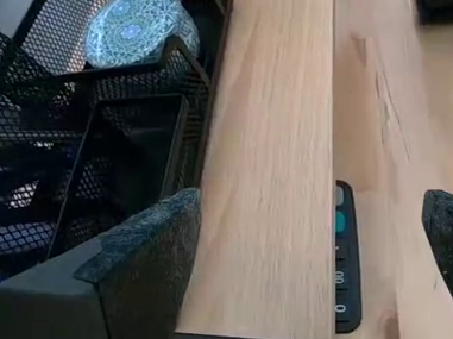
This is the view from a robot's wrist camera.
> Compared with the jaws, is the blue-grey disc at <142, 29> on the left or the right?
left
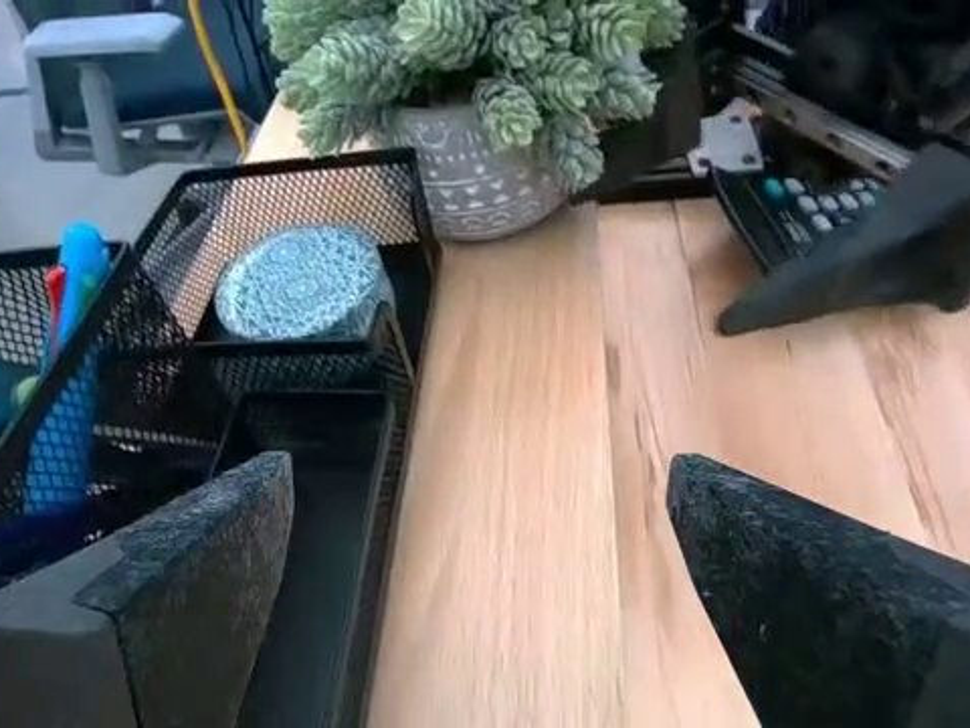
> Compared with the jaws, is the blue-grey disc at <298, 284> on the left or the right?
left
